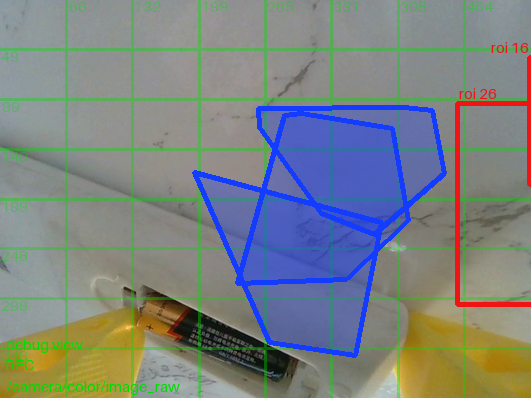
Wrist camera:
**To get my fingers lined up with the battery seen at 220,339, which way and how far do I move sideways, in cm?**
1.3 centimetres to the left

